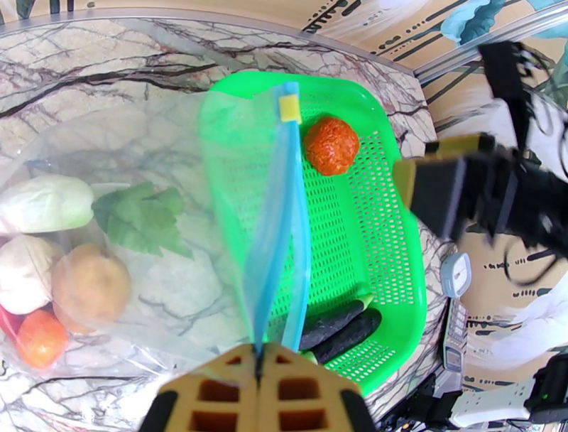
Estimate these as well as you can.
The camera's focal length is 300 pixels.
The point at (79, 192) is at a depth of 26.1 cm.
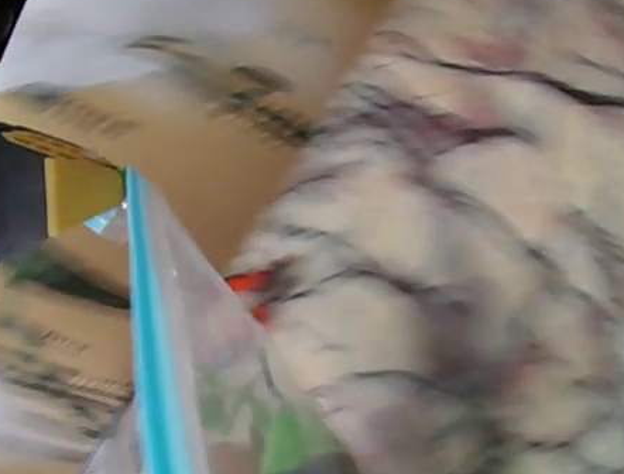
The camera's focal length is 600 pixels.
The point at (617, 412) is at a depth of 24.3 cm.
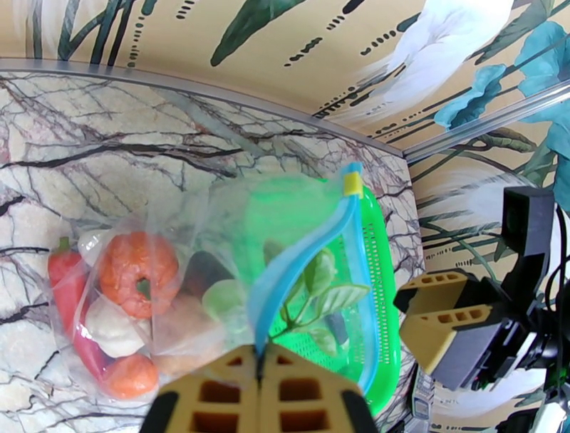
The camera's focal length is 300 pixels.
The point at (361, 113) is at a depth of 57.8 cm.
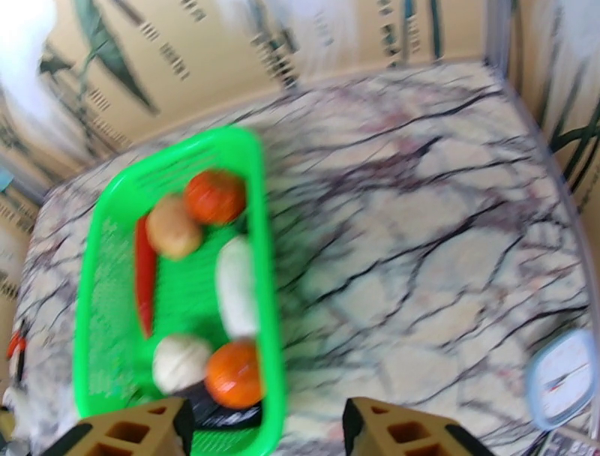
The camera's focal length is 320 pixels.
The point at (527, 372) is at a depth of 21.0 cm.
